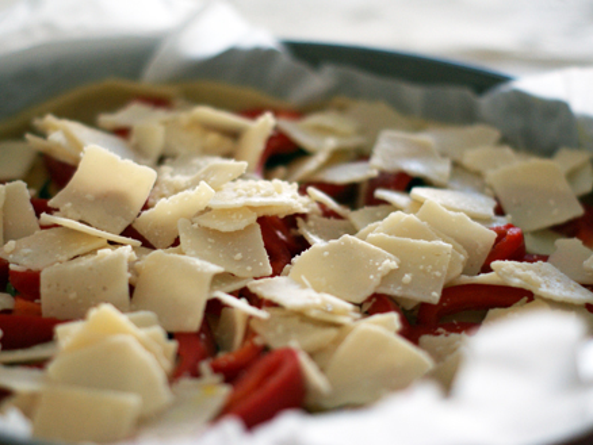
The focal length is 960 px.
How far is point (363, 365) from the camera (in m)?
0.294
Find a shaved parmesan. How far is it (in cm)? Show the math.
Location: (114, 371)
Endpoints: (56, 356), (167, 383)
Size in the image = √((167 - 56)² + (383 - 356)²) = 114 px
Physical size ≈ 3.3 cm
Distance from the camera = focal length · physical size / size in the image = 960 · 3.3 / 114 = 27.8 cm
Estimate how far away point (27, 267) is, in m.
0.328
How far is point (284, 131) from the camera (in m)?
0.436
